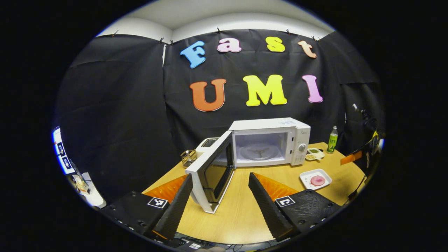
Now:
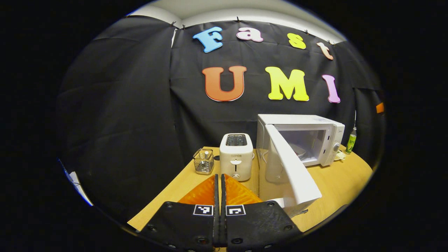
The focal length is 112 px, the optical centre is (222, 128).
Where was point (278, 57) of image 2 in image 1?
[255, 65]
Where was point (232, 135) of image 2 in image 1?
[211, 139]
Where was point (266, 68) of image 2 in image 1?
[244, 78]
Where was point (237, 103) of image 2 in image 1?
[220, 111]
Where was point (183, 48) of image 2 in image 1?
[173, 64]
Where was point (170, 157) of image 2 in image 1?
[169, 159]
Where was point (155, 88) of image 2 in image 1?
[153, 103]
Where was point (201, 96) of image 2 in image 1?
[190, 108]
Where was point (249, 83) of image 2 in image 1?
[229, 93]
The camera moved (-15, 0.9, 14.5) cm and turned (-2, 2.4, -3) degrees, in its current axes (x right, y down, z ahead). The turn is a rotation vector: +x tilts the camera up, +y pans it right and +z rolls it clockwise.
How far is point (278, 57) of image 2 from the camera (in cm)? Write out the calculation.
Same point in image 1: (255, 65)
Lens distortion: too large to triangulate
Depth by eye ≈ 62.1 cm
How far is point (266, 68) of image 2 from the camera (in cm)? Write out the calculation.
Same point in image 1: (244, 78)
Lens distortion: too large to triangulate
Depth by eye ≈ 65.6 cm
